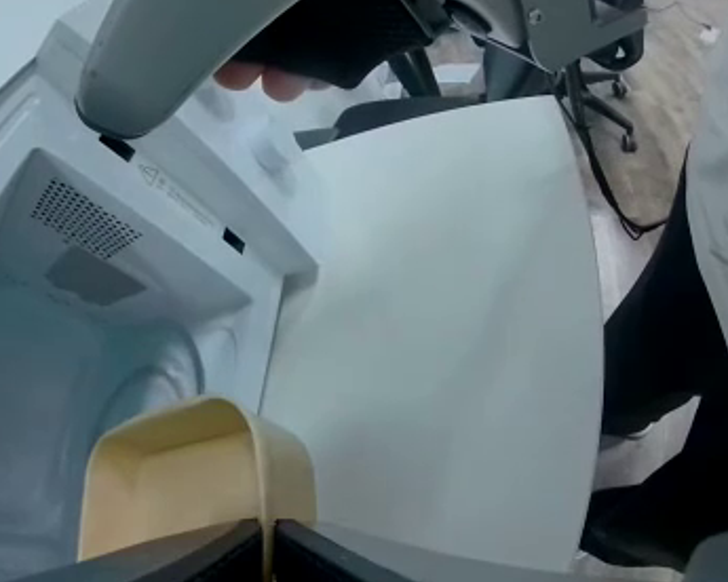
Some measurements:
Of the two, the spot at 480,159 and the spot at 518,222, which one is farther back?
The spot at 480,159.

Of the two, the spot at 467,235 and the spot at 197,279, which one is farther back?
The spot at 467,235.

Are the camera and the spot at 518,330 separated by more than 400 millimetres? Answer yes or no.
No.

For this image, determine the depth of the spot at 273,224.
229 millimetres.

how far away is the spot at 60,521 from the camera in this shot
191 millimetres.

